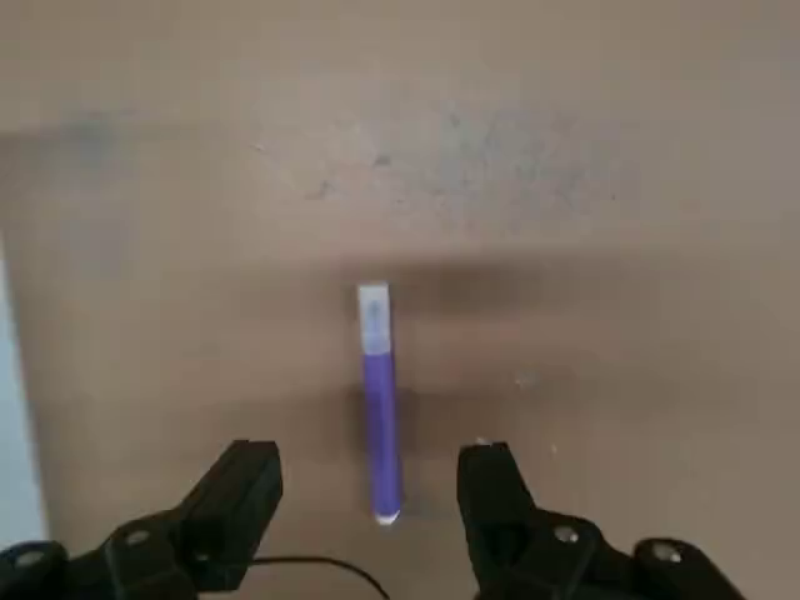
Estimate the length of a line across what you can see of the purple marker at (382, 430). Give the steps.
True size ≈ 13.5 cm
Edge pixels: (373, 284), (388, 524)
Size in the image = sqrt((388 - 373)^2 + (524 - 284)^2) = 240 px
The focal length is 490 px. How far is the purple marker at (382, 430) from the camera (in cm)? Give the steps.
Distance = focal length * true size / size in the image = 490 * 13.5 / 240 = 27.6 cm
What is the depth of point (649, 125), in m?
0.236
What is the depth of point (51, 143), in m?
0.248
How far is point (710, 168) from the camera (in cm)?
23.8
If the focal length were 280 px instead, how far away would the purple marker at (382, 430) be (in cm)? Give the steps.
Distance = focal length * true size / size in the image = 280 * 13.5 / 240 = 15.8 cm
